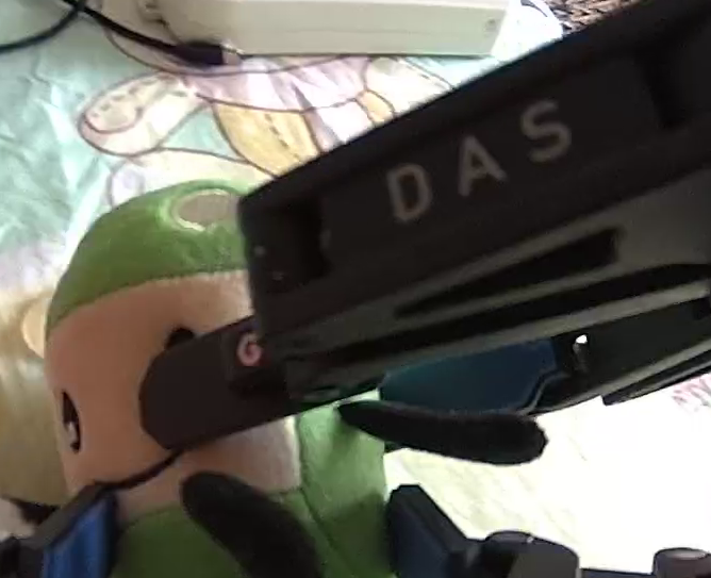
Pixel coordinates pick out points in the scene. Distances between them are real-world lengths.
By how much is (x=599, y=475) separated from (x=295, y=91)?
0.197 m

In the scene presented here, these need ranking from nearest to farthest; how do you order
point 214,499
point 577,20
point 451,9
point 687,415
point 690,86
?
1. point 690,86
2. point 214,499
3. point 687,415
4. point 451,9
5. point 577,20

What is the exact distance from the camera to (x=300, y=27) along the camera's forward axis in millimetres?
333

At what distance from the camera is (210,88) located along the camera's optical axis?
31.9cm

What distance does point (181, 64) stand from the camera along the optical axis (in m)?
0.327

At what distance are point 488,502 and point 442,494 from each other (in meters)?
0.015

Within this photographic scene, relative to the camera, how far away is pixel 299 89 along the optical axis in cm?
33.1

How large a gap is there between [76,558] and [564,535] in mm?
161

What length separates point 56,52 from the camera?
1.022ft

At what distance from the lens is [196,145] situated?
296 mm

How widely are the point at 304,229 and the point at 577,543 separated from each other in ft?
0.591

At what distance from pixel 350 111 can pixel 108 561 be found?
23.6 centimetres

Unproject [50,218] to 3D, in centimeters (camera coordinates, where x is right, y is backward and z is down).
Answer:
(-10.3, -25.6, -2.4)

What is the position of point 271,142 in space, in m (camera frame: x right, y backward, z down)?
(-0.032, -0.306, -0.058)

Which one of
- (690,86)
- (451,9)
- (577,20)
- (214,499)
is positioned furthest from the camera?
(577,20)

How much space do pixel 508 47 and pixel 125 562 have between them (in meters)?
0.332

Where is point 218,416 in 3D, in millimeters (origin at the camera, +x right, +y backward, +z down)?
(-23, -131, 22)

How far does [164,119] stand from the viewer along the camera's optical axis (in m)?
0.301

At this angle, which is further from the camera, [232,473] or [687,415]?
[687,415]

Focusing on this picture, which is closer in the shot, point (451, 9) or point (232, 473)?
point (232, 473)

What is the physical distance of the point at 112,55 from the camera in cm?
31.9

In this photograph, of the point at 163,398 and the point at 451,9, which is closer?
the point at 163,398

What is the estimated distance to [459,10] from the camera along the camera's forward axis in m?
0.353
